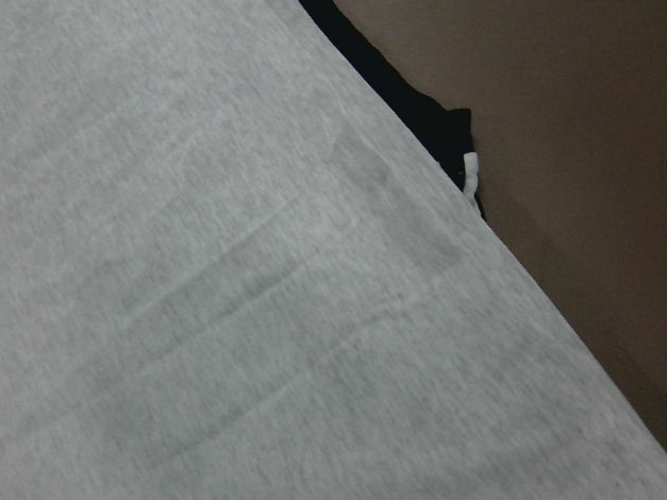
Of the two, the spot at pixel 140,81 and the spot at pixel 489,415, which is closest to the camera?
[A] the spot at pixel 489,415
[B] the spot at pixel 140,81
[A]

How far off is the spot at pixel 98,401 from whoever took this picture?
[A] 553 millimetres
[B] 145 millimetres
[C] 227 millimetres
[D] 354 millimetres
[C]

How far is the spot at pixel 203,348 from me, looking through this camera?
[A] 223 millimetres
[B] 133 millimetres
[A]

